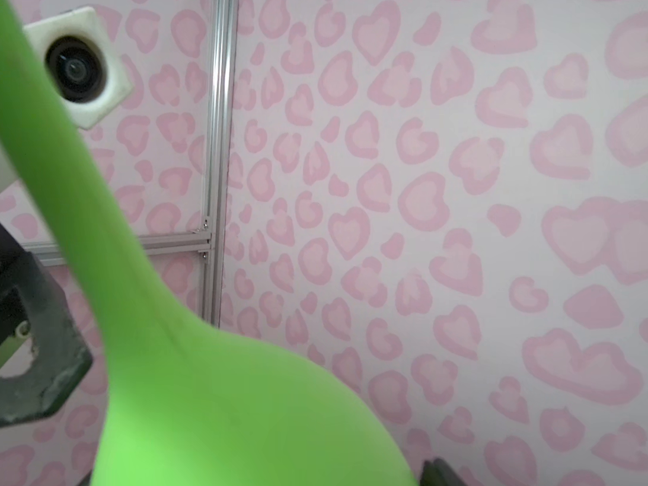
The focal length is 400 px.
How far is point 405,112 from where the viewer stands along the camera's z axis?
56.7 centimetres

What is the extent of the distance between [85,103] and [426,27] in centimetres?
50.5

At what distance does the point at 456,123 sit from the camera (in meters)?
0.531

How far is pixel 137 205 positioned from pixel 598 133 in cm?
63.7

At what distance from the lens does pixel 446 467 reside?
0.091 m

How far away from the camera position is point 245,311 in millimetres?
767

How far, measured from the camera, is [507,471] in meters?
0.510

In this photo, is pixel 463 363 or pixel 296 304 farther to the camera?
pixel 296 304

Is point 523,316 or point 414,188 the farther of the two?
point 414,188

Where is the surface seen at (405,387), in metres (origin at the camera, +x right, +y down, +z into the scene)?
(0.111, 0.193, 0.581)

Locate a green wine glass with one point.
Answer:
(240, 456)

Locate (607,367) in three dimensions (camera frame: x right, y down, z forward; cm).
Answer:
(28.6, 12.1, 45.4)

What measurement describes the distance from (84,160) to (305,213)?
2.051 feet

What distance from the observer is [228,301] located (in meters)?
0.795

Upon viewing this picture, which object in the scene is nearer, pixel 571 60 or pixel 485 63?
pixel 571 60

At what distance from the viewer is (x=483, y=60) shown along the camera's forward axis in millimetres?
511

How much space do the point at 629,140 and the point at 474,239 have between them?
0.543ft

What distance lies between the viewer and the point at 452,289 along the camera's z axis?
0.541 m
